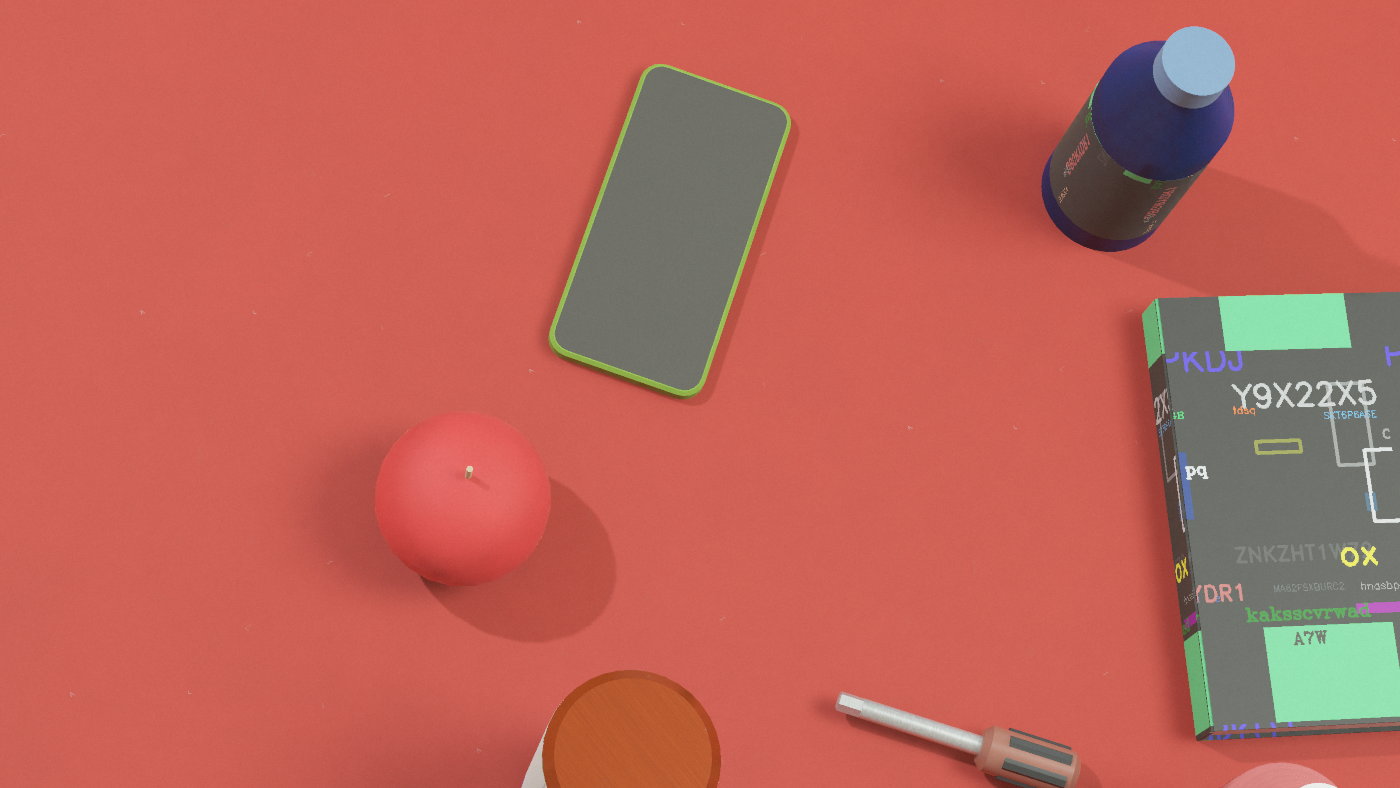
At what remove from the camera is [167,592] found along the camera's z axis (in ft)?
3.88

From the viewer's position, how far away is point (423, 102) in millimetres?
1263

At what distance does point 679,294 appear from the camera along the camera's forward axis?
1243 mm

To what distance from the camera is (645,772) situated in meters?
1.06

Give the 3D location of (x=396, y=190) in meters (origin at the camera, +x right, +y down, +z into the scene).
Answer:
(-0.130, -0.087, 1.249)

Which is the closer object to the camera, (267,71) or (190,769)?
(190,769)

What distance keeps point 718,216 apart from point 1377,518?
30.9 cm

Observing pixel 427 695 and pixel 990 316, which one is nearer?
pixel 427 695

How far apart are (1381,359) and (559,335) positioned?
0.36 meters

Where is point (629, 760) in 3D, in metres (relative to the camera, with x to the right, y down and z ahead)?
(-0.026, 0.133, 1.063)

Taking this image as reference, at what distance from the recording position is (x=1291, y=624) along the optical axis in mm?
1221

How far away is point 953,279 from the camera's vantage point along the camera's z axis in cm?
127.2

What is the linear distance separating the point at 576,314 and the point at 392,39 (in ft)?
0.49

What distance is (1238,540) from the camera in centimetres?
123.0

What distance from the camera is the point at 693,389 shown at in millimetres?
1231

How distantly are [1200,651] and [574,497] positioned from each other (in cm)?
26.8
